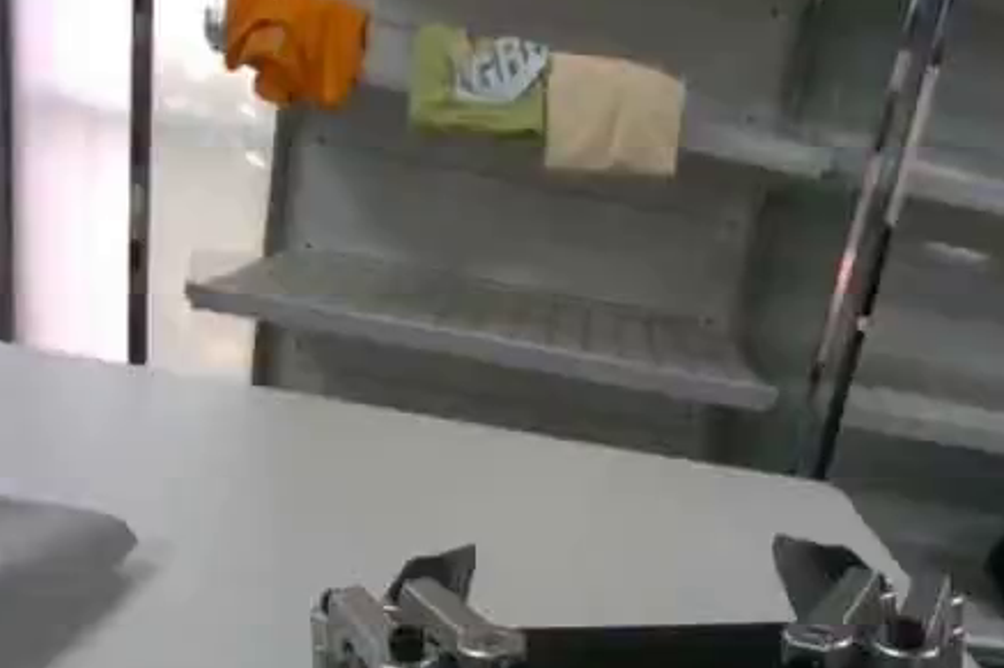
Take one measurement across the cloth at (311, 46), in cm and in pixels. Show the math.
True size ~ 18.5 cm
Opposite edges: (226, 43), (364, 49)
Apparent size = sqrt((364 - 226)**2 + (49 - 43)**2) = 138 px
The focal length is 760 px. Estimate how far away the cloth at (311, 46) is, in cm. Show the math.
Distance from the camera = focal length * true size / apparent size = 760 * 18.5 / 138 = 101.9 cm
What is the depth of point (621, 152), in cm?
107.5
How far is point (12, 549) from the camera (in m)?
0.31
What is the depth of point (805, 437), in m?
1.10
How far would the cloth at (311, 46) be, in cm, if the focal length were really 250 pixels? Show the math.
Distance from the camera = focal length * true size / apparent size = 250 * 18.5 / 138 = 33.5 cm
